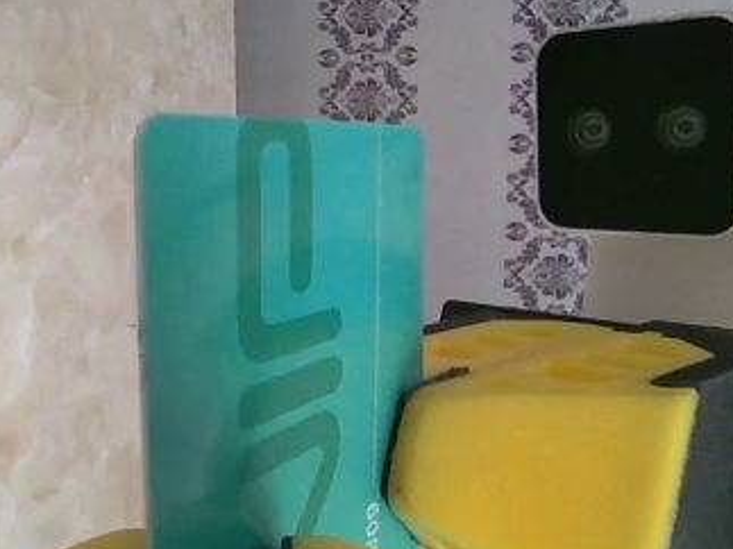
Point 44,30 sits 0.369 m from the camera.
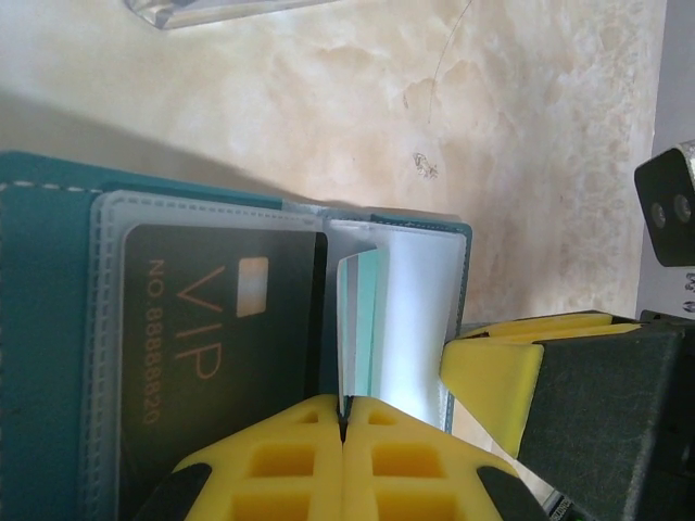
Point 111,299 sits 0.065 m from the camera.
